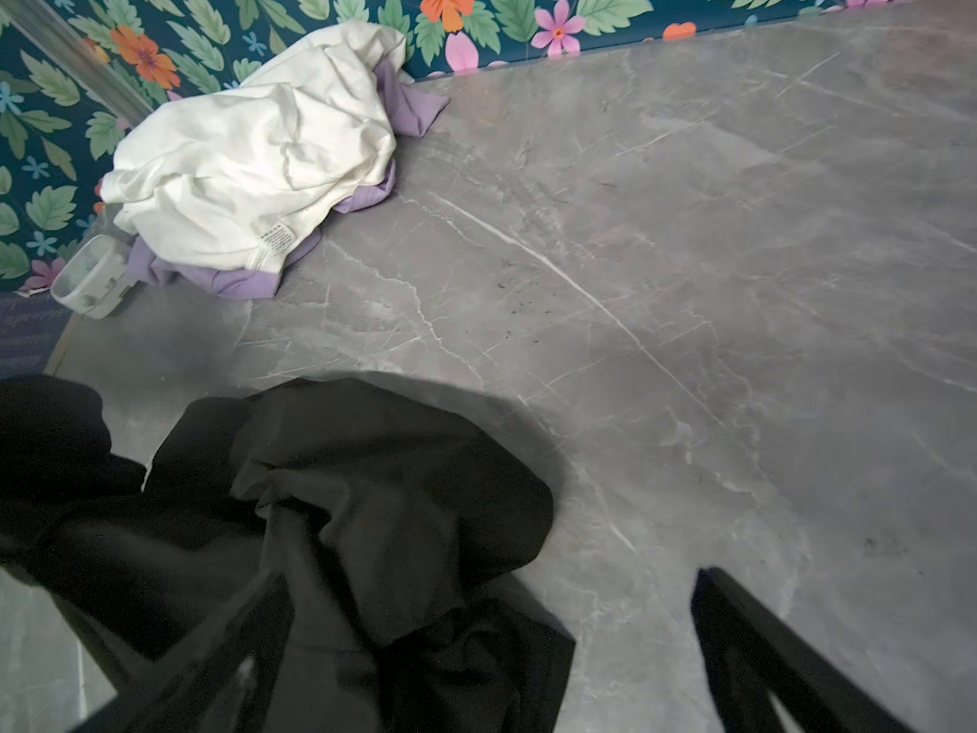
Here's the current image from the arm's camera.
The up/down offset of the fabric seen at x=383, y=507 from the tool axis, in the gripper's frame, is 6.9 cm down.
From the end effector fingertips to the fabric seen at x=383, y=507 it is 12.4 cm.
